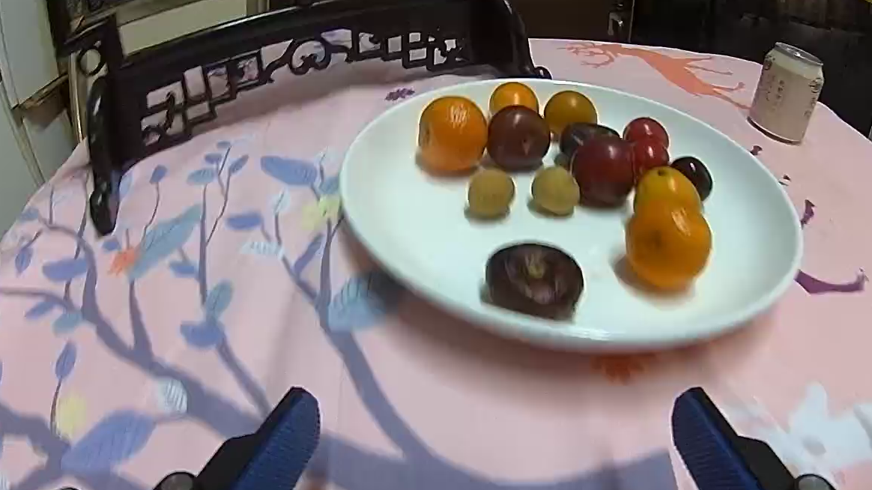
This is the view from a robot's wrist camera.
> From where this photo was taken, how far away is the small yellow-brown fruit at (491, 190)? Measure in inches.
Approx. 9.2 inches.
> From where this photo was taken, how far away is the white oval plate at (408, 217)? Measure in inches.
Approx. 9.4 inches.
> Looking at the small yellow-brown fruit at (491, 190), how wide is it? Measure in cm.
Approx. 2.4 centimetres.
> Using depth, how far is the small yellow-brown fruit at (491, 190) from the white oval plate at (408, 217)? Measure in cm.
Approx. 4.6 centimetres.
